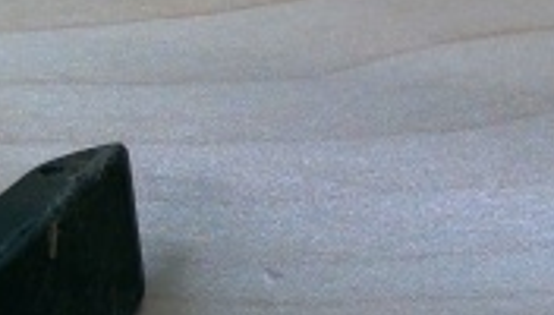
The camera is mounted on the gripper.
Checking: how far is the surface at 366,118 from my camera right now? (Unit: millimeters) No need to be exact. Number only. 115
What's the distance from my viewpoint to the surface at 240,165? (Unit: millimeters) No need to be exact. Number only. 113
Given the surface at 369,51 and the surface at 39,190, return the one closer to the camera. surface at 39,190
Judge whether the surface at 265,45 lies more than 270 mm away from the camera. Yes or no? no
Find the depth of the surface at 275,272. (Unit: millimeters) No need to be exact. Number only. 104
